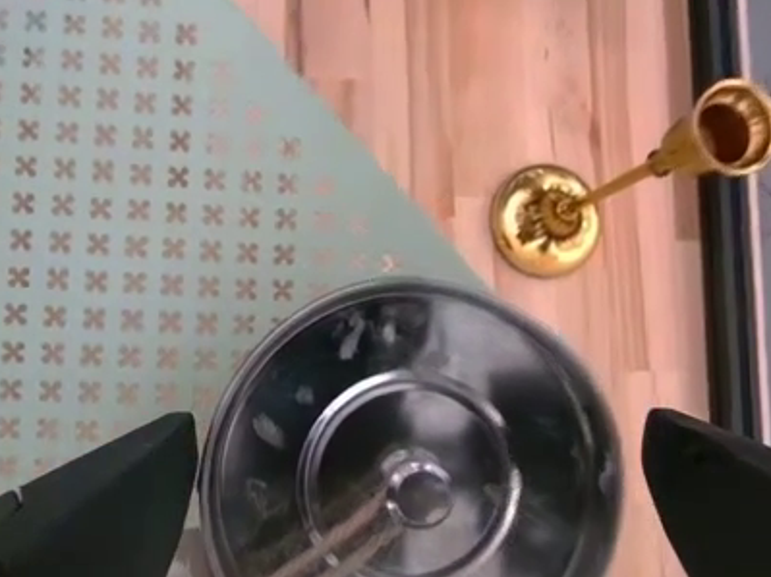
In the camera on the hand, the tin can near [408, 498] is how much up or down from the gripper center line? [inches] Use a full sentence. On the wrist cam picture, the tin can near [408, 498] is away from where the fingers aim, vertically, by 0.2 inches down.
